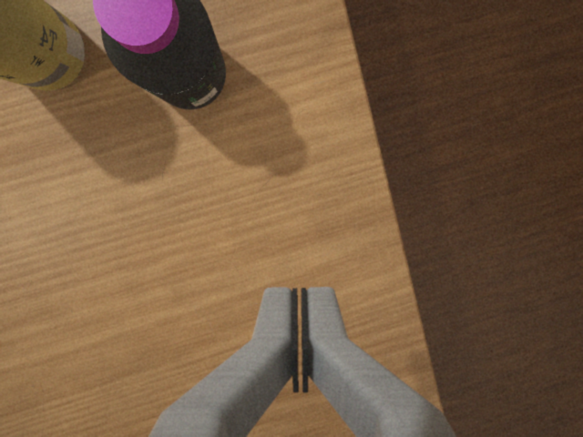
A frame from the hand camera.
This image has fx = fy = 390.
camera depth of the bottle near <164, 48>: 17.0 cm
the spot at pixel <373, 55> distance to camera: 106.3 cm
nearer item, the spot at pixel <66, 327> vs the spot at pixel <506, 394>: the spot at pixel <66, 327>
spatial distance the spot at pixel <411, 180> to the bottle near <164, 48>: 103.9 cm
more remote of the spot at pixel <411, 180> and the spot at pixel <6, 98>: the spot at pixel <411, 180>
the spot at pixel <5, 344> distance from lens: 29.4 cm
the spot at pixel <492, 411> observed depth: 127.9 cm
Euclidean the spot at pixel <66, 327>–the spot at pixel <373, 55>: 100.9 cm
